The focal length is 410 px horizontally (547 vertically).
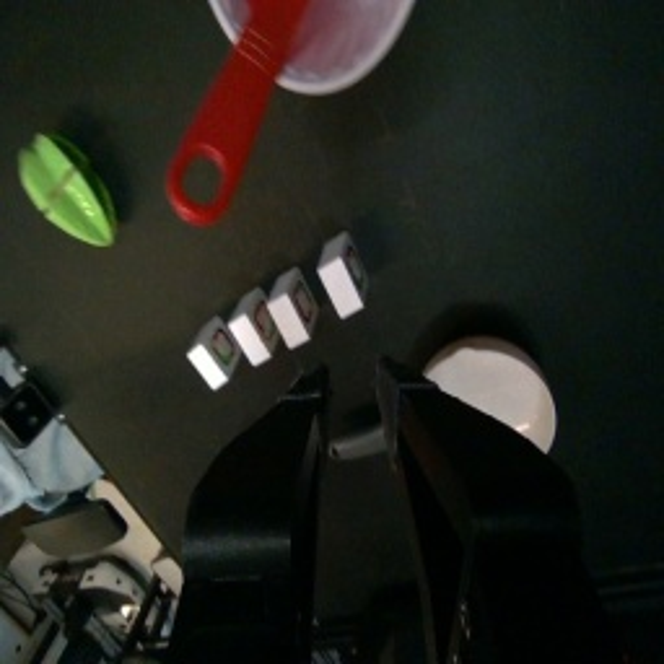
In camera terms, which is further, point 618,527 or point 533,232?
point 618,527

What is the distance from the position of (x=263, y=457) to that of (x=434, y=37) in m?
0.250

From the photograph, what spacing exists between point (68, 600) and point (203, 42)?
2.498 meters

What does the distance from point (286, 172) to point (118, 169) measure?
0.149 meters

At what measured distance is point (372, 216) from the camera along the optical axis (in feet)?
1.041

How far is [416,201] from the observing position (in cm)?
30.6

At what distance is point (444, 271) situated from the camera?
32.6 cm

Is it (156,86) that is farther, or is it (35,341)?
(35,341)

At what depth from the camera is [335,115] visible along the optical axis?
29.1 centimetres

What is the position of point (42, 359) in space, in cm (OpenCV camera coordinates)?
(-33.1, 2.5, 45.8)

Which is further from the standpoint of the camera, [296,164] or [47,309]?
[47,309]

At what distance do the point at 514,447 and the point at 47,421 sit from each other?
1.807ft

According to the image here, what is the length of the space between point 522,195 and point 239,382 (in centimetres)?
28.6

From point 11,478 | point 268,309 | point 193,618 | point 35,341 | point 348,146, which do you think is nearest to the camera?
point 193,618

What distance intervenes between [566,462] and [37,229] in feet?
1.745

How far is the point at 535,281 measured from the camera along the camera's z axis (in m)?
0.317

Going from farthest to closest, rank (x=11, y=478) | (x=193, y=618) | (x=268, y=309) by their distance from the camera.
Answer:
1. (x=11, y=478)
2. (x=268, y=309)
3. (x=193, y=618)

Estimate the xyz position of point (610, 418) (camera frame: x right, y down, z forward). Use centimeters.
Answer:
(24.6, 6.0, 35.9)

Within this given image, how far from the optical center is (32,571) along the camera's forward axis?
83.83 inches

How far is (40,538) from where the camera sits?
2.736 feet

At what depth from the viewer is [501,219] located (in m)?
0.301

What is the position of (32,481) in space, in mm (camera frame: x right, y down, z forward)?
(-546, 206, 730)

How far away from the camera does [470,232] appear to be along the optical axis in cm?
30.9
